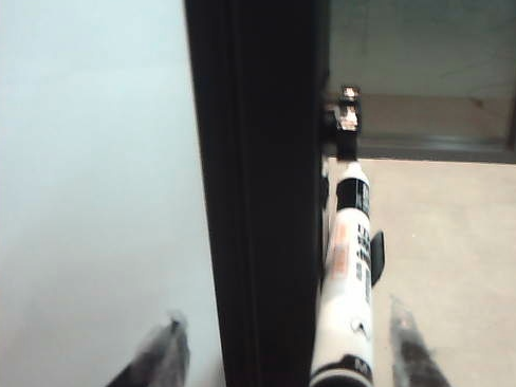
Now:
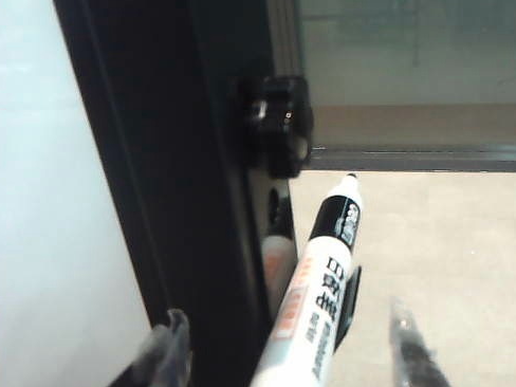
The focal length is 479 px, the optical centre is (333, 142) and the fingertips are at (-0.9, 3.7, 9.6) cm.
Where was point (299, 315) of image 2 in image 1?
[348, 263]
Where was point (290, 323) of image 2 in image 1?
[342, 268]
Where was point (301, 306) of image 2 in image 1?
[347, 257]
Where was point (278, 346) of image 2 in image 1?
[337, 283]
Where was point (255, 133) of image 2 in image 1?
[333, 130]
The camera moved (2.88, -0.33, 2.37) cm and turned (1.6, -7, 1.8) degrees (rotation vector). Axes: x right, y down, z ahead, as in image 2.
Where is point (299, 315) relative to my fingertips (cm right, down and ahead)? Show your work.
In image 1: (348, 263)
Lens distortion: small
Without the rotation = (348, 263) rotated by (-1.6, 7, -1.8) degrees = (412, 277)
Parallax in x = 412 - 299 = 113 px
Pixels from centre = 412 - 333 = 79 px
Depth = (focal length * move right - pixels from centre * move ahead) / parallax = (479 * 2.88 - 79 * 2.37) / 113 = (1379.52 - 187.23) / 113 = 1192.29 / 113 = 10.6 cm
Right of the camera = (x - centre x) * depth / focal length = (299 - 333) * 10.6 / 479 = -0.8 cm
Down from the camera = (y - centre y) * depth / focal length = (315 - 142) * 10.6 / 479 = 3.8 cm
From the fingertips = (right, down, depth) - fingertips = (-0.8, 3.8, 10.6) - (-0.9, 3.7, 9.6) = (0.1, 0.1, 1.0) cm
Between the fingers? maybe
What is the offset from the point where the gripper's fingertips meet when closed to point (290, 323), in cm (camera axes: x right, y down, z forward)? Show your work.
In image 1: (342, 268)
Lens distortion: small
Without the rotation = (342, 268) rotated by (-1.6, 7, -1.8) degrees = (406, 283)
Parallax in x = 406 - 290 = 116 px
Pixels from centre = 406 - 333 = 73 px
Depth = (focal length * move right - pixels from centre * move ahead) / parallax = (479 * 2.88 - 73 * 2.37) / 116 = (1379.52 - 173.01) / 116 = 1206.51 / 116 = 10.4 cm
Right of the camera = (x - centre x) * depth / focal length = (290 - 333) * 10.4 / 479 = -0.9 cm
Down from the camera = (y - centre y) * depth / focal length = (323 - 142) * 10.4 / 479 = 3.9 cm
From the fingertips = (right, down, depth) - fingertips = (-0.9, 3.9, 10.4) - (-0.9, 3.7, 9.6) = (0.0, 0.2, 0.8) cm
Between the fingers? maybe
